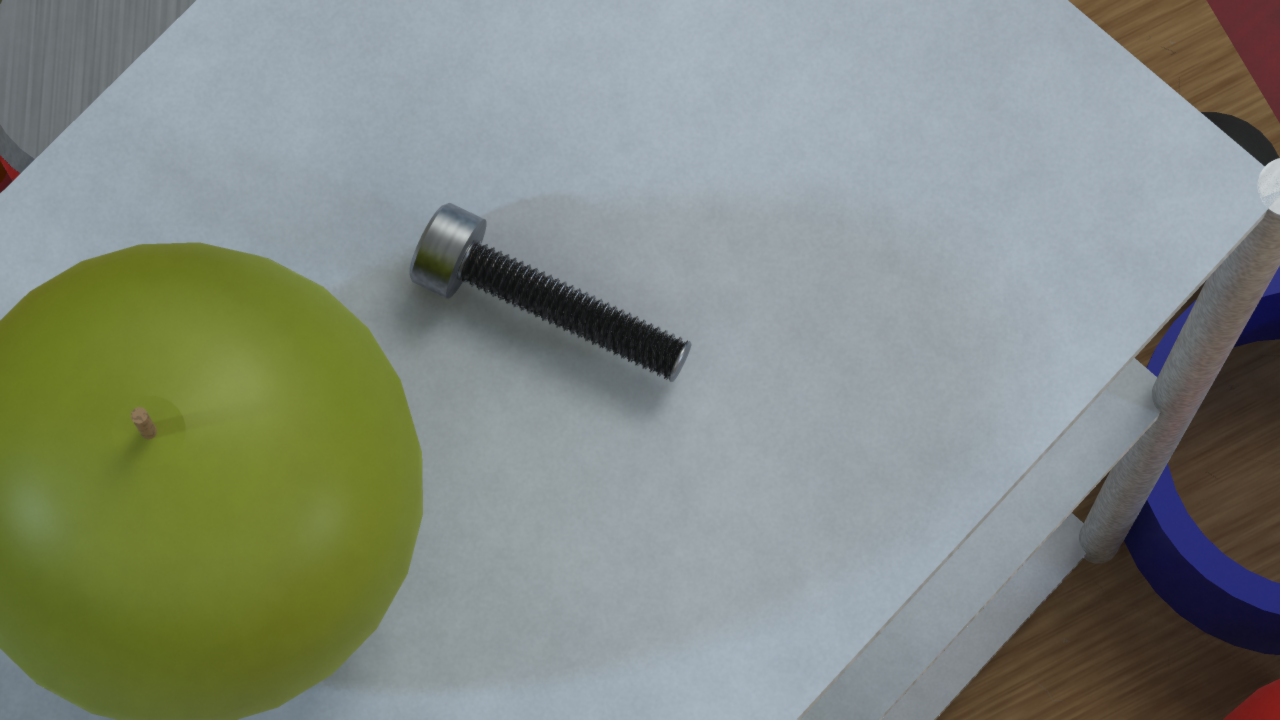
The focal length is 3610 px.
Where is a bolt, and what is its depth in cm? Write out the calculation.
Position in the image: (535, 292)
Edges: (421, 236), (681, 367)
Apparent size = sqrt((681 - 421)^2 + (367 - 236)^2) = 291 px
Physical size ≈ 5.0 cm
Depth = focal length * physical size / apparent size = 3610 * 5.0 / 291 = 62.0 cm
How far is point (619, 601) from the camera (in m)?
0.61
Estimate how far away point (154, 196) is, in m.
0.64
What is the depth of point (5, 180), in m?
0.95
